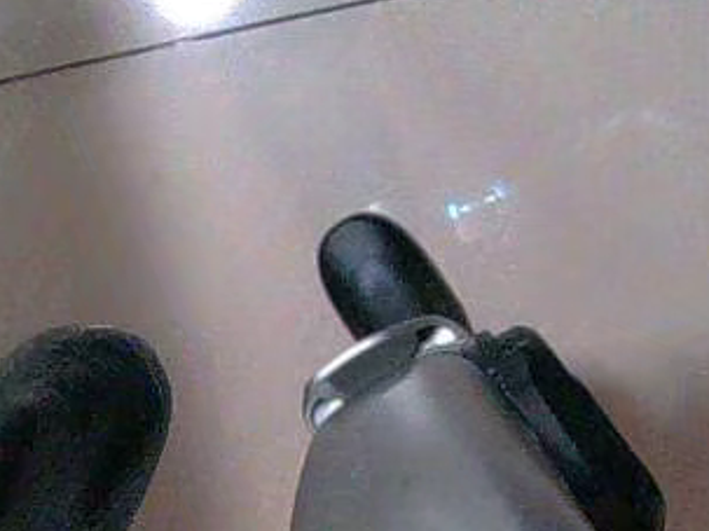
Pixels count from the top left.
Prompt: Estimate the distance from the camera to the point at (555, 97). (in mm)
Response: I'd estimate 568 millimetres.

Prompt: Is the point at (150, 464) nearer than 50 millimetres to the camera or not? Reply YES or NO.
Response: NO

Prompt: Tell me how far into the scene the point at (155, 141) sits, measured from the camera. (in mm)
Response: Depth: 578 millimetres.

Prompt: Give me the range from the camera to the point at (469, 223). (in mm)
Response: Approximately 579 millimetres.

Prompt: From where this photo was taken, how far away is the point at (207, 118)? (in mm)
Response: The point at (207, 118) sits about 576 millimetres away.

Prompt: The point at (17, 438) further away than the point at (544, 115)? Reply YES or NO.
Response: NO

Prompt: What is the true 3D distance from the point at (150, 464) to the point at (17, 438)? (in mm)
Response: 39 millimetres

